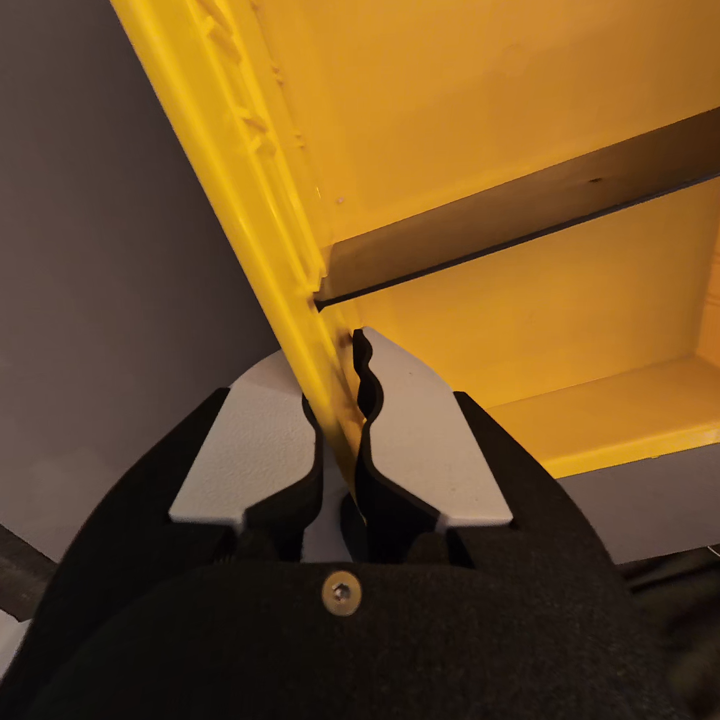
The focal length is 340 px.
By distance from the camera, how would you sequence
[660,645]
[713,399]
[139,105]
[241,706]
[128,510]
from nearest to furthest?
1. [241,706]
2. [128,510]
3. [139,105]
4. [713,399]
5. [660,645]

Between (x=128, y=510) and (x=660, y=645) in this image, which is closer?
(x=128, y=510)

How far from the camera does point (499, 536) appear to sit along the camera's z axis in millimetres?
63

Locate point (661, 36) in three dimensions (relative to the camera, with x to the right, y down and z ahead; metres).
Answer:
(0.118, -0.127, 0.137)

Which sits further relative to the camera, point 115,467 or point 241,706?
point 115,467

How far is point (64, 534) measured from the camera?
0.268m

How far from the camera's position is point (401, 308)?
0.183 meters

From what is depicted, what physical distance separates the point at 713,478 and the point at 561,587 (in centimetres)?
32.9

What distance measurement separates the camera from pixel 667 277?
184 millimetres

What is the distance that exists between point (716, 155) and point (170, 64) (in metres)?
0.157

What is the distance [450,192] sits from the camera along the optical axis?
0.158 metres

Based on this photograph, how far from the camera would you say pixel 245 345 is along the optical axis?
0.194 meters

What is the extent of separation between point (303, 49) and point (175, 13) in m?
0.085

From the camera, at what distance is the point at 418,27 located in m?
0.129

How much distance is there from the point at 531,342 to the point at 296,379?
158 millimetres

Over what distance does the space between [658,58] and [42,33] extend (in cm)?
24.2

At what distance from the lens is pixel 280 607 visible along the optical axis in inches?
1.88

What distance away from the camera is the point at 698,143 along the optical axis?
0.125m

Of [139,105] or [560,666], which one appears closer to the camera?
[560,666]

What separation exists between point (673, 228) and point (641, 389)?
8.7 cm

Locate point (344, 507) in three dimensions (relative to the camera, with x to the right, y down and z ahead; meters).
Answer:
(-0.013, 0.114, 0.263)

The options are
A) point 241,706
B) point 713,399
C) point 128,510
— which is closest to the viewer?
point 241,706

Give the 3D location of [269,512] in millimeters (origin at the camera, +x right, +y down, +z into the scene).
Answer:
(-18, 30, 65)
